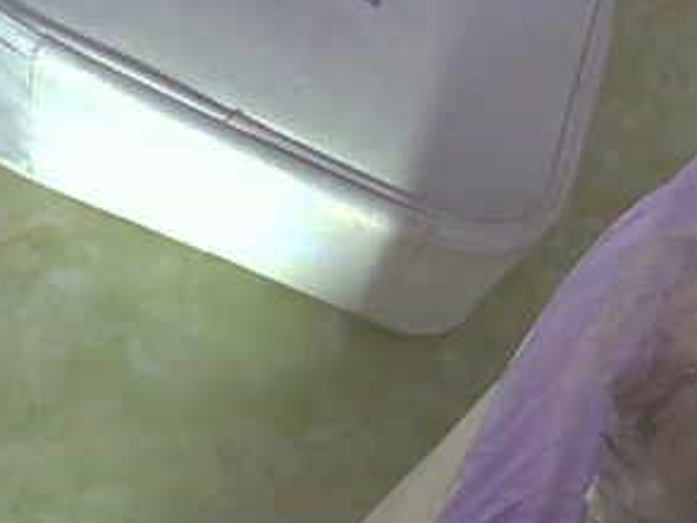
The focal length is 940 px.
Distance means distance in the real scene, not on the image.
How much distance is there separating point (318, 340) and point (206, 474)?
0.08m

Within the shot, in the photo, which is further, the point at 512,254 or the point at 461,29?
the point at 461,29

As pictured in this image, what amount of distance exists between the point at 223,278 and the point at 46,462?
4.15 inches

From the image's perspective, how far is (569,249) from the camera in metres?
0.49

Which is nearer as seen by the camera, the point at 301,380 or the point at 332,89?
the point at 332,89

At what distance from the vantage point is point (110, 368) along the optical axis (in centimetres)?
39.1

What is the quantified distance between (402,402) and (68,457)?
0.14 m

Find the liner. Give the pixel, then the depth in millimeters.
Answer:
(543, 402), 96 millimeters

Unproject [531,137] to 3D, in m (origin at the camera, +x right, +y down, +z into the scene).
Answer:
(0.077, -0.052, 0.390)

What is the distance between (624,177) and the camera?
523mm

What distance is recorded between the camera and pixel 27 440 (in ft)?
1.21

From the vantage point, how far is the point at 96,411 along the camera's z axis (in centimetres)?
38.2

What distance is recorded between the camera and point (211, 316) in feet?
1.36

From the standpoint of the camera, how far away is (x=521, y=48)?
1.350 ft

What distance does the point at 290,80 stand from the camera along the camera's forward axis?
1.206 feet

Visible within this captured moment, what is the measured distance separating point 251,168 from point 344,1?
0.09 metres

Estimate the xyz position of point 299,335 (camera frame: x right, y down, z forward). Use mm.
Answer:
(-21, 33, 421)

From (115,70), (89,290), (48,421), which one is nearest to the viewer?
(115,70)
